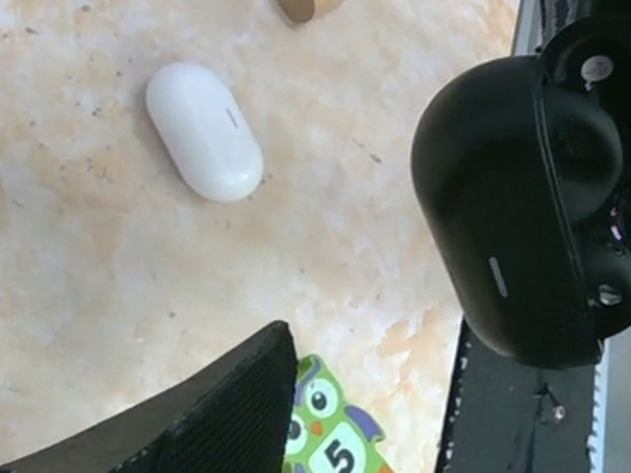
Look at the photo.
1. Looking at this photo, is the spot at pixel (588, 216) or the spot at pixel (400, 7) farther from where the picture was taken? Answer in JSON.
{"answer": "spot at pixel (400, 7)"}
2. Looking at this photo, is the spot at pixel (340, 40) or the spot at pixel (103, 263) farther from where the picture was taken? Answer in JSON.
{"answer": "spot at pixel (340, 40)"}
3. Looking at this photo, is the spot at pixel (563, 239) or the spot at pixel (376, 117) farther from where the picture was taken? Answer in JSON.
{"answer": "spot at pixel (376, 117)"}
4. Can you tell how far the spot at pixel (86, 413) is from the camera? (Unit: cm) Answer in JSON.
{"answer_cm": 29.9}
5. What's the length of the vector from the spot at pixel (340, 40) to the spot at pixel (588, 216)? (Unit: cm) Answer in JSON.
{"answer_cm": 34.7}
